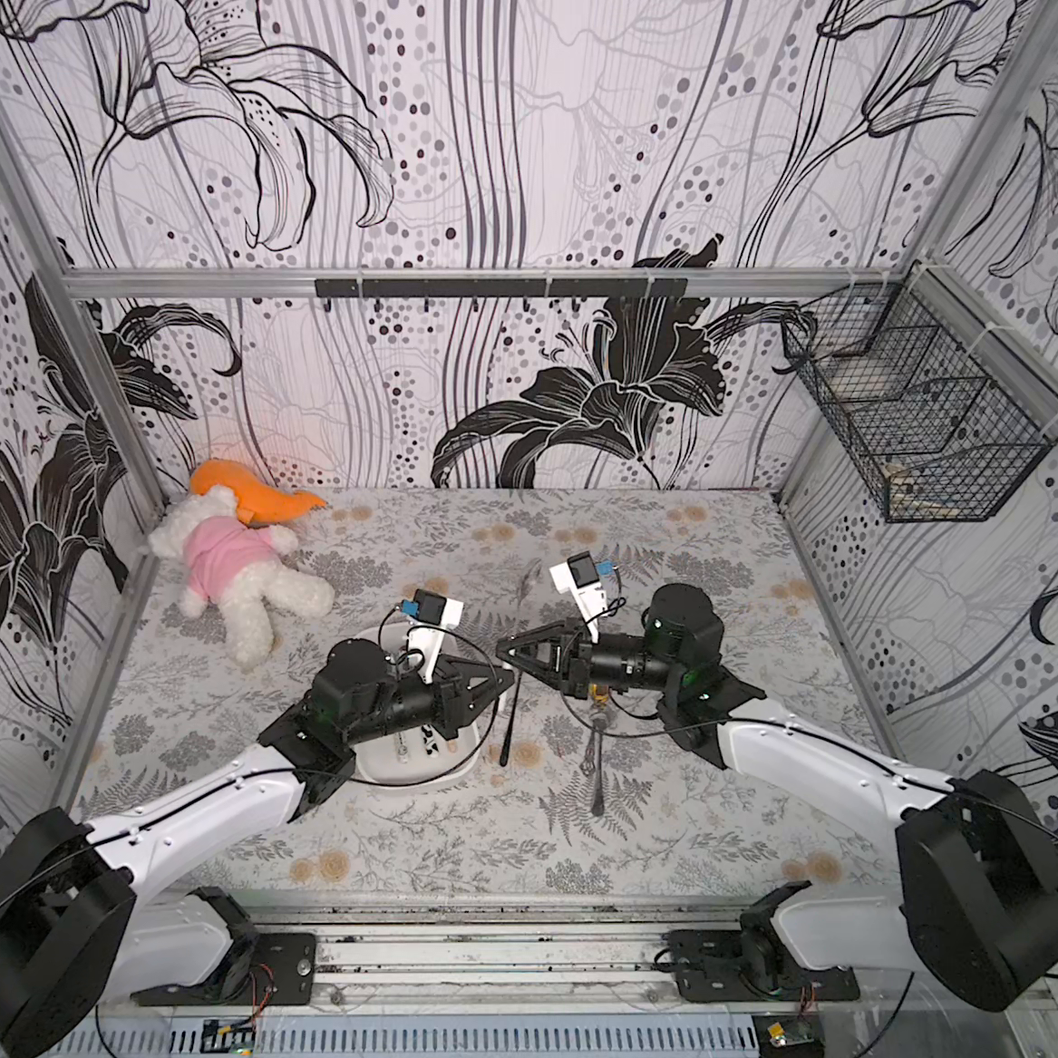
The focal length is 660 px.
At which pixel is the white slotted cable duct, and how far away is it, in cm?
(645, 1036), 71.4 cm
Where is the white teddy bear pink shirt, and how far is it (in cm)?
(235, 564), 103.0 cm
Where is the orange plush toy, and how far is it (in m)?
(259, 504), 1.160 m
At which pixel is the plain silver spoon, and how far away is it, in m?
(600, 718), 0.949 m
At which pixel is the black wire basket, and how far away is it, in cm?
(923, 399), 90.8 cm
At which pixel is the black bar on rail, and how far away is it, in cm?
(340, 289), 93.7 cm
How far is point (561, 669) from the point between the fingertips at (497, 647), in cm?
7.8
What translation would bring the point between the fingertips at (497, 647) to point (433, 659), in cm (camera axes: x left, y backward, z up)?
7.1, 5.7, -0.5
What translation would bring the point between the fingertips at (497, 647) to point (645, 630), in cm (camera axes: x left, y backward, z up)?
-14.4, 7.2, 2.7
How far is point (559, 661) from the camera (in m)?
0.703
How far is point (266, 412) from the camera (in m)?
1.135
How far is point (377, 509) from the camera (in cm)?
122.2
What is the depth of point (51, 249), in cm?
88.9
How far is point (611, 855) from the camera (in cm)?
83.2
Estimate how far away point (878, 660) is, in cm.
102.6
